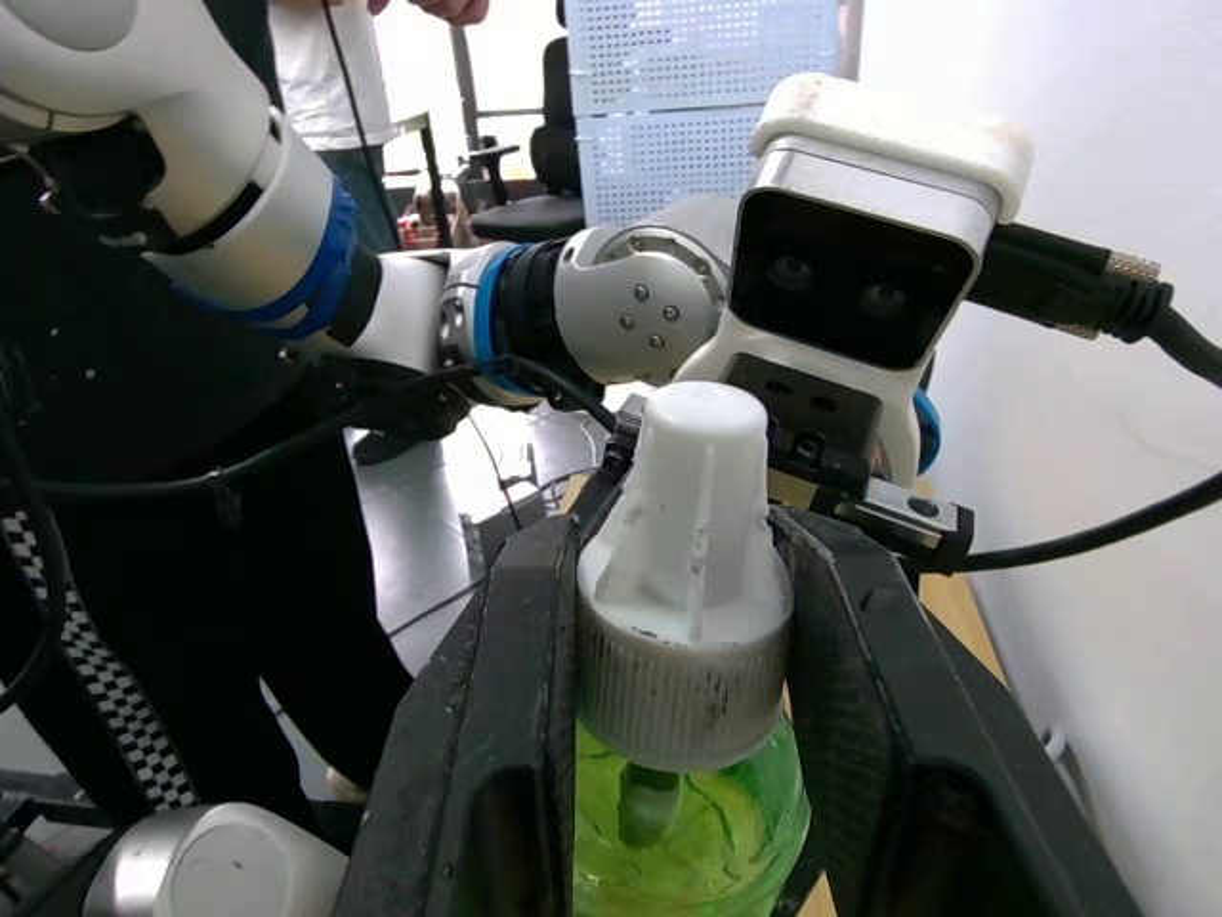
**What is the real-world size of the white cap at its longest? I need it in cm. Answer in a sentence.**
The longest measurement of the white cap is around 4.7cm.

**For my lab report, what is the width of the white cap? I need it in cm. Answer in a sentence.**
For the white cap, the width is 2.4cm.

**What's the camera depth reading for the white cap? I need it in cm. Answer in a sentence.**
The depth of the white cap is 8.3cm.

